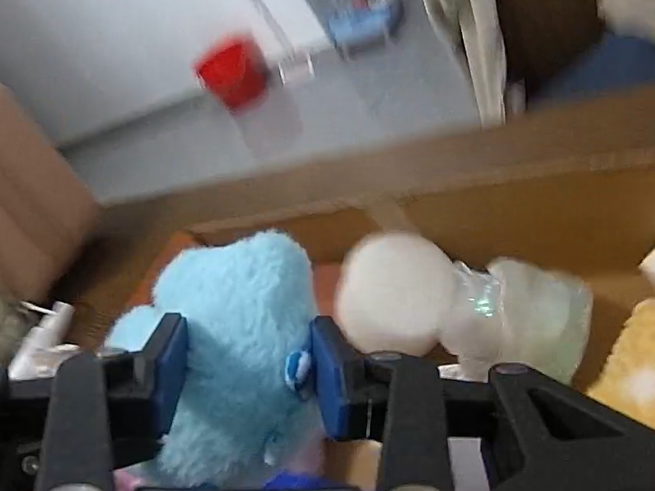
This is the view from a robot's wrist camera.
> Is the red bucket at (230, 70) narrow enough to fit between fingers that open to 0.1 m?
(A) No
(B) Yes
A
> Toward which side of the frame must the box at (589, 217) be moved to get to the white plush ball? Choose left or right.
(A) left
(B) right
A
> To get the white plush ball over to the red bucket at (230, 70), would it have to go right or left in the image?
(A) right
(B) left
B
